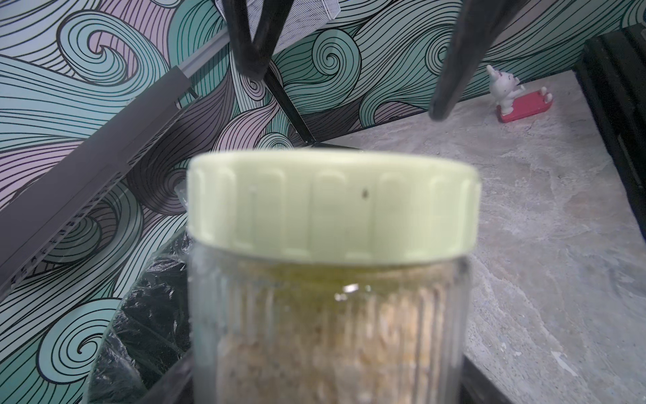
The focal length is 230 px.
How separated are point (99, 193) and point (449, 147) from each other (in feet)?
2.012

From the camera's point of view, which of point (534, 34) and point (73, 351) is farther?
point (534, 34)

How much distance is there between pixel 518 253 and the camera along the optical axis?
12.21 inches

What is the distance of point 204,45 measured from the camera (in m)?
0.587

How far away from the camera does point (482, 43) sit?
7.5 cm

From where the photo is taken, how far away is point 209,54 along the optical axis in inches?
23.11

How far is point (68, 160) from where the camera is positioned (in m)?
0.295

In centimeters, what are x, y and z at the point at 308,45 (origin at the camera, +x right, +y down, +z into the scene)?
(-2.9, -42.5, 63.9)

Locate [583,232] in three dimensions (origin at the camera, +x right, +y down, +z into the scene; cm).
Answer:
(33.8, 3.0, 28.9)

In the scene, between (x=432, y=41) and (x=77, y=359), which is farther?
(x=432, y=41)

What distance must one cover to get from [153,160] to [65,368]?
383 millimetres

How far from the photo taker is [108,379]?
0.700 feet

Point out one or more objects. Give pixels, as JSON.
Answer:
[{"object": "oatmeal", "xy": [328, 349]}]

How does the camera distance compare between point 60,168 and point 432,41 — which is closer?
point 60,168

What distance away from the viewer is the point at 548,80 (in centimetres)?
44.6

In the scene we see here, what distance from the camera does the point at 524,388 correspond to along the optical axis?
0.785ft

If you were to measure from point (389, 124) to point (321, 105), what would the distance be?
0.255 meters

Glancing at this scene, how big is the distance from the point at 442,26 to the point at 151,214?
759mm
